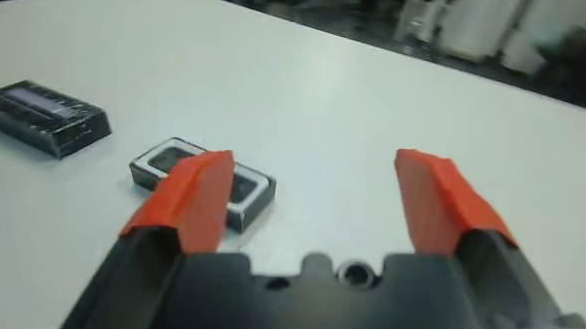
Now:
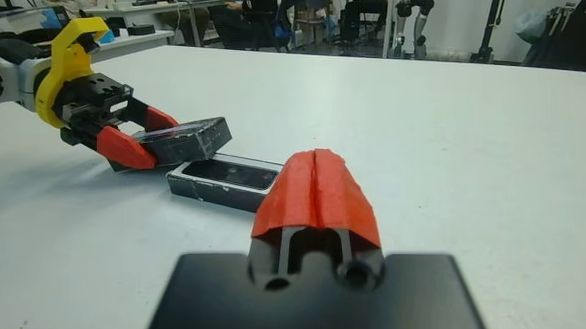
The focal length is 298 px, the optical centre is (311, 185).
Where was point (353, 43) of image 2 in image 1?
[369, 17]
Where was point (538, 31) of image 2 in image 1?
[556, 49]
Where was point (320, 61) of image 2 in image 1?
[329, 42]
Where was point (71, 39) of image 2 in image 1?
moved
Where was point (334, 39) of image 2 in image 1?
[350, 8]
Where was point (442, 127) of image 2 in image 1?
[439, 153]
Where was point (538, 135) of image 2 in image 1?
[533, 182]
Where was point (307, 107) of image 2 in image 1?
[304, 99]
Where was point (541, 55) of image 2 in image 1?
[551, 73]
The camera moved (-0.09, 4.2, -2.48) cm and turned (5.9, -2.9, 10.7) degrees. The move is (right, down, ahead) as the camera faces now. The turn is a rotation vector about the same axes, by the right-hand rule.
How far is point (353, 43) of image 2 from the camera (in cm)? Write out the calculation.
In image 1: (369, 17)
Lens distortion: small
Without the rotation = (369, 17) rotated by (-5.9, 2.9, -10.7) degrees = (353, 45)
Shift in y = 45 - 43 = 2 px, too small to triangulate
Depth: about 345.8 cm
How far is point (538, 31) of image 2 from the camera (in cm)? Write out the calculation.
In image 1: (556, 49)
Lens distortion: small
Without the rotation = (556, 49) rotated by (-5.9, 2.9, -10.7) degrees = (542, 36)
Shift in y = 36 - 31 = 5 px, too small to triangulate
Depth: about 216.8 cm
